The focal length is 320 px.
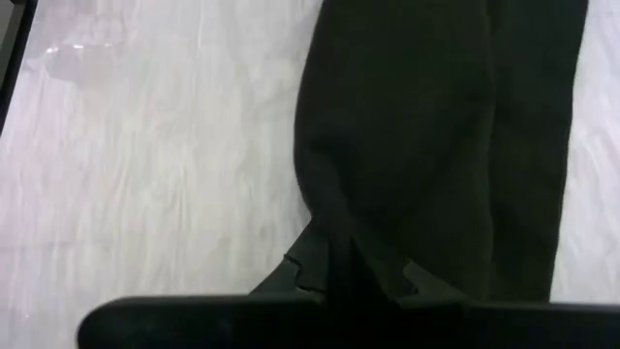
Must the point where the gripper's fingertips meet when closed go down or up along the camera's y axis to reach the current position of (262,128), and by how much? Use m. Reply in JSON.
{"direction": "up", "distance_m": 0.039}

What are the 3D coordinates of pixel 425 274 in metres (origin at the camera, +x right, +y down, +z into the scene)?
(0.025, 0.021, 0.067)

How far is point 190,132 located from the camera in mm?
136

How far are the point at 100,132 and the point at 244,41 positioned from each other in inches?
3.04

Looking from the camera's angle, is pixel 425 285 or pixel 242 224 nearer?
pixel 425 285

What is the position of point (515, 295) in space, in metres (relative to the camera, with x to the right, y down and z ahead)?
(0.081, 0.047, 0.122)

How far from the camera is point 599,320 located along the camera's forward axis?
3.5 centimetres

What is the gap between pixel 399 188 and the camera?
0.13 m

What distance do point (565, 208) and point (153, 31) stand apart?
204 millimetres

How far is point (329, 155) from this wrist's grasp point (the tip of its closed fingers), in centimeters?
3.6

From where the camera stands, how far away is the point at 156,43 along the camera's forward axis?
15.1 centimetres

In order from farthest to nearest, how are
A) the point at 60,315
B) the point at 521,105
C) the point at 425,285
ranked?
the point at 521,105 > the point at 60,315 > the point at 425,285

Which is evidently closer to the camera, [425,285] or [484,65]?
[425,285]

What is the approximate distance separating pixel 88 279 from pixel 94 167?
0.04 metres

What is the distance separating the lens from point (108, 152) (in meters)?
0.13

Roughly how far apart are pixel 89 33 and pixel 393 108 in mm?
150

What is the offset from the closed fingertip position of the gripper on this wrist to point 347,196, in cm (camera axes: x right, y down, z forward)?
(0.5, -1.0, 1.9)

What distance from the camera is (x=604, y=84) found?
0.488 feet

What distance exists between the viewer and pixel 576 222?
0.13m

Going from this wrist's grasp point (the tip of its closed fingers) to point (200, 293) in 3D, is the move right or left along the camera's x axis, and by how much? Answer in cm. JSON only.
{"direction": "left", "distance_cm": 5.1}

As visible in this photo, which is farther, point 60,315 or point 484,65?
point 484,65

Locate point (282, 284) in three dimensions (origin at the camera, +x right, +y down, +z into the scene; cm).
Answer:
(-0.5, 2.1, 6.2)

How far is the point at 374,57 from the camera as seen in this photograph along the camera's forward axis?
0.15 m

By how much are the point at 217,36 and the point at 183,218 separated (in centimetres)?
9.0

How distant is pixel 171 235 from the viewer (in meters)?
0.12

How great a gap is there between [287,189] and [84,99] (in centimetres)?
10.1

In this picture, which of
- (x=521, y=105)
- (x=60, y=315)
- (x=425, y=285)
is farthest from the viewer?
(x=521, y=105)
